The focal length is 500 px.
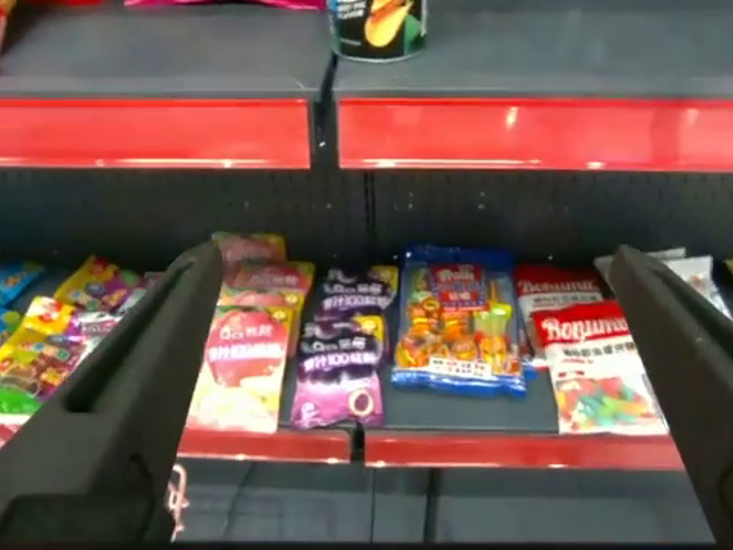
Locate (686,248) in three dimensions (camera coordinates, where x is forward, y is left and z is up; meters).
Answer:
(0.736, -0.492, 0.041)

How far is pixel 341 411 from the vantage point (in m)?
0.579

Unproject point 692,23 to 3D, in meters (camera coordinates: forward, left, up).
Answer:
(0.343, -0.232, 0.179)

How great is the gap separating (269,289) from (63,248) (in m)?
0.359

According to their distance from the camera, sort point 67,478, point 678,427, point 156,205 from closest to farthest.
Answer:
point 67,478 → point 678,427 → point 156,205

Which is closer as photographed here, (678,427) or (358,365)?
(678,427)

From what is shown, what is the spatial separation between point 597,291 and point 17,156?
0.656 meters

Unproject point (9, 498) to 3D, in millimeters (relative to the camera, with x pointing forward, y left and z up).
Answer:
(64, 46, -29)

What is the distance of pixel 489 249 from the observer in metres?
0.741

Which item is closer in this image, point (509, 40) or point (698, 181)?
point (509, 40)

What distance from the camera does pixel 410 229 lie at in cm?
73.5

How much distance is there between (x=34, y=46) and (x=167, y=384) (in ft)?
1.260

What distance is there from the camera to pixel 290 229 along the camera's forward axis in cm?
74.8

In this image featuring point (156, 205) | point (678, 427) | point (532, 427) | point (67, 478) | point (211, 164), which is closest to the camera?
point (67, 478)

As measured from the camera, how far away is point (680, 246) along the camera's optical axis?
2.410ft

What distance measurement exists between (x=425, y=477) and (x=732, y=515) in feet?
3.006

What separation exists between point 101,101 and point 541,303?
21.95 inches

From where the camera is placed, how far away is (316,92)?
0.940ft

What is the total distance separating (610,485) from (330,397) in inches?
25.55

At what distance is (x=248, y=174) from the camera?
2.240 feet

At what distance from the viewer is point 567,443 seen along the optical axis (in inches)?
21.85

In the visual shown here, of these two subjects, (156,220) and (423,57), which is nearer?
(423,57)

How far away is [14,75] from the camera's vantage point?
0.329m
